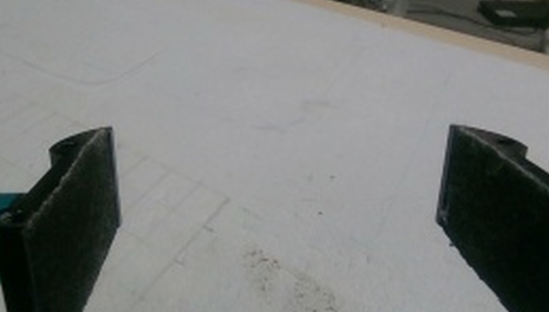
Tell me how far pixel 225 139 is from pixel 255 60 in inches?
4.04

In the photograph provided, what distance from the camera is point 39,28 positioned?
1.239 feet

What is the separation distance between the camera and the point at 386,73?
36.4 cm

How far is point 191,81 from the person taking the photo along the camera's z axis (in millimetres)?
333

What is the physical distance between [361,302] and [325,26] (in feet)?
0.911

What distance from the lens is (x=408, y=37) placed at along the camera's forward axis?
415 mm

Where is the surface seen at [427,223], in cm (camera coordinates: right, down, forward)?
(7.8, 3.5, 24.9)

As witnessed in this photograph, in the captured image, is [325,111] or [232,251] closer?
[232,251]

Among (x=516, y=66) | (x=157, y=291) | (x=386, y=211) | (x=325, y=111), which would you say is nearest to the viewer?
(x=157, y=291)

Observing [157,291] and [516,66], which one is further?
[516,66]

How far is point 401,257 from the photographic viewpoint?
9.07 inches

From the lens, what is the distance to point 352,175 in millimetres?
271

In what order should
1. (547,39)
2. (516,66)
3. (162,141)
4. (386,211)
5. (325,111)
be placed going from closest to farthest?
(386,211), (162,141), (325,111), (516,66), (547,39)

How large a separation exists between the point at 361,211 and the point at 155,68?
18.9 cm

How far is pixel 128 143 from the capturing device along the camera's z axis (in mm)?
275

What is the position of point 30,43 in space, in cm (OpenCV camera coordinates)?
(-20.0, -9.2, 35.8)

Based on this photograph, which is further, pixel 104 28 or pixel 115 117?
pixel 104 28

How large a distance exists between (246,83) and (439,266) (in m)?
0.179

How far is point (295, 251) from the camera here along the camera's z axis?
0.743 ft

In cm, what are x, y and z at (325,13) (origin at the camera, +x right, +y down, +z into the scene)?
(4.8, -13.6, 44.1)

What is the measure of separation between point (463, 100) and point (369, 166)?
0.363 feet

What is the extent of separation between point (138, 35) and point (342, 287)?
0.276 m

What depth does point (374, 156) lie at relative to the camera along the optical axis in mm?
287
